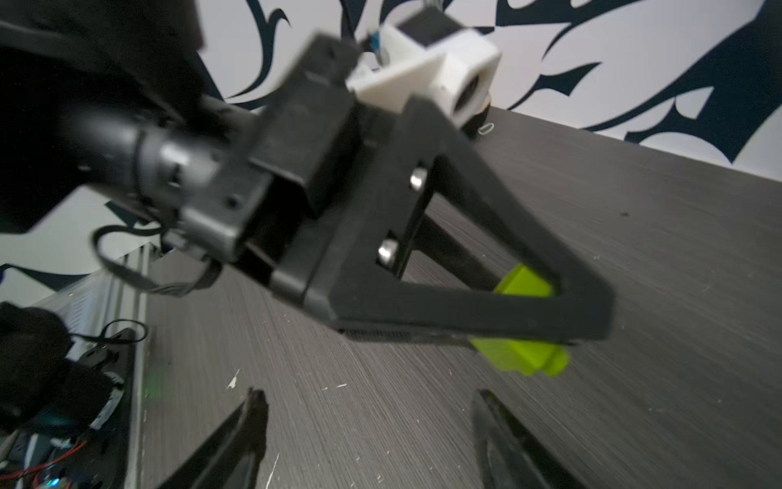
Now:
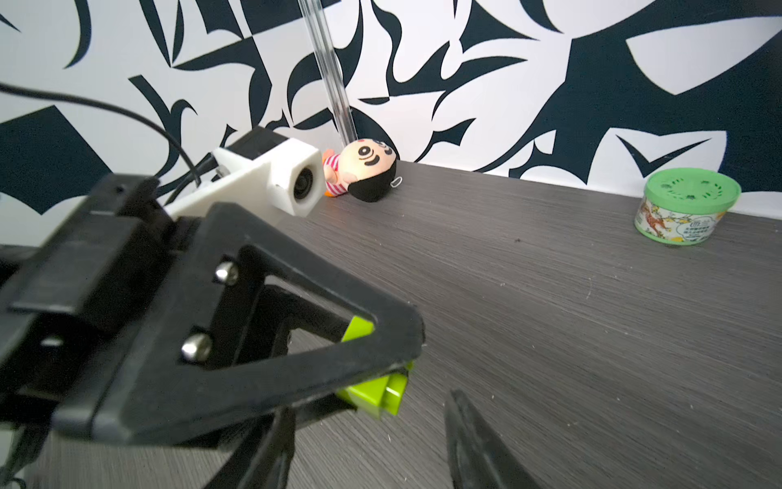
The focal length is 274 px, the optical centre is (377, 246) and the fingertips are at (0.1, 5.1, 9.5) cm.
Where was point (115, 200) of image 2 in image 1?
[329, 66]
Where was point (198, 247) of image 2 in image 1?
[397, 143]
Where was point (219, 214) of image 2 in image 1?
[418, 111]
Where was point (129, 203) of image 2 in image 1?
[341, 73]
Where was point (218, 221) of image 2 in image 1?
[416, 118]
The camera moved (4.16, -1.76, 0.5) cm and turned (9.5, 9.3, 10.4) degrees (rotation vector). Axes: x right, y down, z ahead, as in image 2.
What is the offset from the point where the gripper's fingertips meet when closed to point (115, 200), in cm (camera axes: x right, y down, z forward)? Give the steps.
Match in image 1: (329, 66)
Lens distortion: small
Corrected for the turn = (329, 66) rotated by (-9.5, -9.3, -10.4) degrees = (261, 133)
Parallax in x = 261 − 115 = 146 px
Pixels from centre = 261 − 377 = -116 px
Depth = (focal length × move right − pixels from centre × move ahead) / parallax = (274 × 4.16 − (-116) × 0.5) / 146 = (1139.84 − (-58)) / 146 = 1197.84 / 146 = 8.2 cm
Right of the camera = (x − centre x) × depth / focal length = (115 − 377) × 8.2 / 274 = -7.8 cm
Down from the camera = (y − centre y) × depth / focal length = (200 − 246) × 8.2 / 274 = -1.4 cm
Offset = (right, down, depth) − fingertips = (-7.8, -1.4, 8.2) − (0.1, 5.1, 9.5) = (-7.9, -6.5, -1.3) cm
Is that point where the fingertips would close? no
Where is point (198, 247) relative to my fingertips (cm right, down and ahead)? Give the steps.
Match in image 1: (397, 143)
Lens distortion: small
Corrected for the turn = (397, 143) rotated by (-9.5, -9.3, -10.4) degrees = (338, 194)
Parallax in x = 338 − 198 = 140 px
Pixels from centre = 338 − 377 = -39 px
Depth = (focal length × move right − pixels from centre × move ahead) / parallax = (274 × 4.16 − (-39) × 0.5) / 140 = (1139.84 − (-19.5)) / 140 = 1159.34 / 140 = 8.3 cm
Right of the camera = (x − centre x) × depth / focal length = (198 − 377) × 8.3 / 274 = -5.4 cm
Down from the camera = (y − centre y) × depth / focal length = (247 − 246) × 8.3 / 274 = 0.0 cm
Offset = (right, down, depth) − fingertips = (-5.4, 0.0, 8.3) − (0.1, 5.1, 9.5) = (-5.5, -5.1, -1.2) cm
Is that point where the fingertips would close? no
